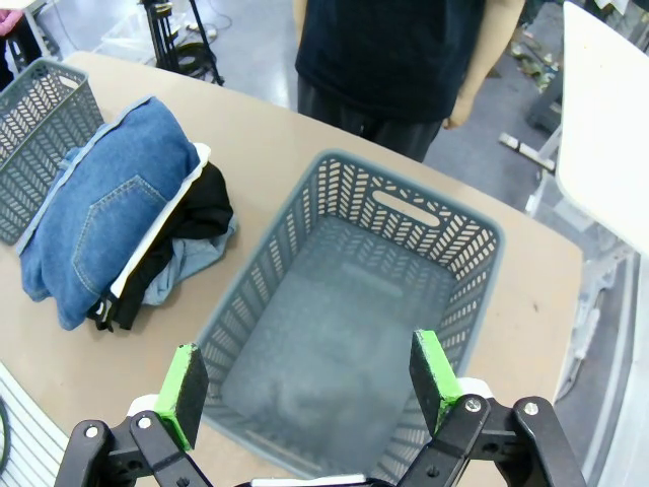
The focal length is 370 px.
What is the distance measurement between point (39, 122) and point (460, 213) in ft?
2.614

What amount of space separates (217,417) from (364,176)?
11.41 inches

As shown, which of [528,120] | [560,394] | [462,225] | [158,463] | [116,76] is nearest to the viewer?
[158,463]

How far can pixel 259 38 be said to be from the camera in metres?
2.053

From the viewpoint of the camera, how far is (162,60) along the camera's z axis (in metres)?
1.523

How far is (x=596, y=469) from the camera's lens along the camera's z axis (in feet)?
3.453

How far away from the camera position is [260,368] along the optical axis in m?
0.410

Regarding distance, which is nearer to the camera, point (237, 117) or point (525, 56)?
point (237, 117)

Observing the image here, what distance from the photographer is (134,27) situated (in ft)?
6.318

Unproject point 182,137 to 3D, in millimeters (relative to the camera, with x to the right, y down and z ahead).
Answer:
(-147, -119, 352)

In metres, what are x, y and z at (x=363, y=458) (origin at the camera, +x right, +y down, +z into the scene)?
(0.045, 0.232, 0.371)

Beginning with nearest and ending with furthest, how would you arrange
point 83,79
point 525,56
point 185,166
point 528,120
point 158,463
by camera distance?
point 158,463 → point 185,166 → point 83,79 → point 528,120 → point 525,56

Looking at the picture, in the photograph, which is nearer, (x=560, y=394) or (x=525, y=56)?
(x=560, y=394)

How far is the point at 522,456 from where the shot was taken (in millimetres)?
82

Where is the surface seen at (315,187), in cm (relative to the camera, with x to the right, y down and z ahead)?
(-0.9, -7.4, 41.7)

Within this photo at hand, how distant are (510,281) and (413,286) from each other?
0.149 metres

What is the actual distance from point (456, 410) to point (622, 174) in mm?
828

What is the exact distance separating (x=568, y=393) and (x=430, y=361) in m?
1.597

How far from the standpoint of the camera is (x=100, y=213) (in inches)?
13.42

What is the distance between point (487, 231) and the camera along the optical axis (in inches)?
14.72

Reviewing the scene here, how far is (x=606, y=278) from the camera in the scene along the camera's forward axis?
1.348 meters

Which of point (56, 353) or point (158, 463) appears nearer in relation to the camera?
point (158, 463)

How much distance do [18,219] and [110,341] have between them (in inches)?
10.99
